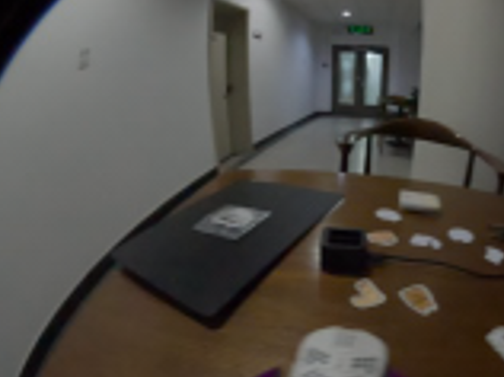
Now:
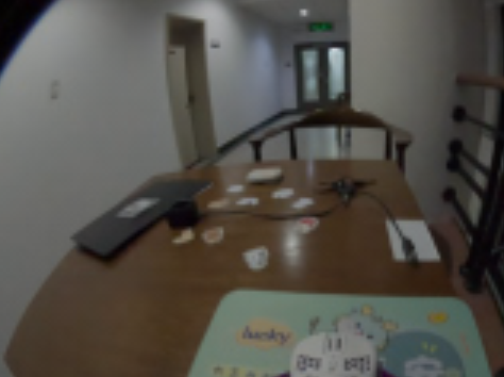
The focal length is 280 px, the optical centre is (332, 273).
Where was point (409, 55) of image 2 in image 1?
[491, 75]
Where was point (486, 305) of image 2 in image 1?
out of view
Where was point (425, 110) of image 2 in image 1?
[502, 134]
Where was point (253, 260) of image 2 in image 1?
[503, 349]
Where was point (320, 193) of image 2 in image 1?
[499, 242]
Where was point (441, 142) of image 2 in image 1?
out of view
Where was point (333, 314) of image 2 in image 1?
out of view
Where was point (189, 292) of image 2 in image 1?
out of view
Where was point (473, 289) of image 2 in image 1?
out of view
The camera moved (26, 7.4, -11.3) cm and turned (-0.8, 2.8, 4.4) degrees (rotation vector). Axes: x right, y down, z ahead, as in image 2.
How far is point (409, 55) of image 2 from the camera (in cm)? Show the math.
Same point in image 1: (491, 75)
Lens distortion: too large to triangulate
Depth by eye ≈ 105.2 cm
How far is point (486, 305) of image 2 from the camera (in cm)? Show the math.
Same point in image 1: out of view, so can't triangulate
Depth by eye ≈ 108.5 cm
